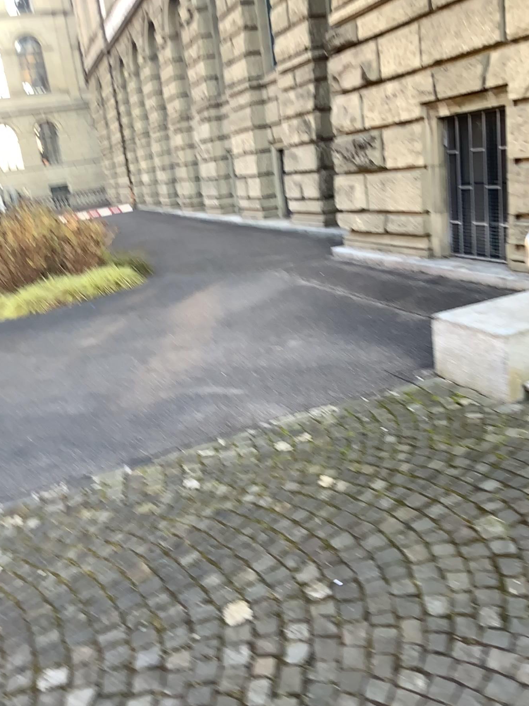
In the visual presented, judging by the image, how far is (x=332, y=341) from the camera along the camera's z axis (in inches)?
195

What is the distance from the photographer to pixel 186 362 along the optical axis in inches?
191

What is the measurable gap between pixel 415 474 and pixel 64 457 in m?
2.06

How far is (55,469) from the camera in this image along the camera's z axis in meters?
3.67

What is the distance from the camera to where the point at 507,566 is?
7.68 feet

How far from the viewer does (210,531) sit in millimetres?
2830

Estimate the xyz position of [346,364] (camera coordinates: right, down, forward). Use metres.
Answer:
(0.59, 0.09, 4.51)

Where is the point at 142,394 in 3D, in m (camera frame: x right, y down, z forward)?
(-0.86, 0.29, 4.43)

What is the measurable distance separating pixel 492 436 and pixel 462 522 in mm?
823

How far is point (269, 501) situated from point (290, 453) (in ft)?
1.54

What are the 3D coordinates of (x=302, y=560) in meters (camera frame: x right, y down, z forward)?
(0.15, 0.83, 2.53)

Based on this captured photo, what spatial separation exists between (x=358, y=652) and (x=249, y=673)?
356 mm

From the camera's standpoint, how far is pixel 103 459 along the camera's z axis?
3.67 meters

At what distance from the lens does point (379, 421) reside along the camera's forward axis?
144 inches

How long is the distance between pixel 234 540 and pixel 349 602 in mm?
645

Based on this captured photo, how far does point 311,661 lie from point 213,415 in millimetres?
2124

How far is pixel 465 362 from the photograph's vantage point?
3.89m

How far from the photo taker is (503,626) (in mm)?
2080
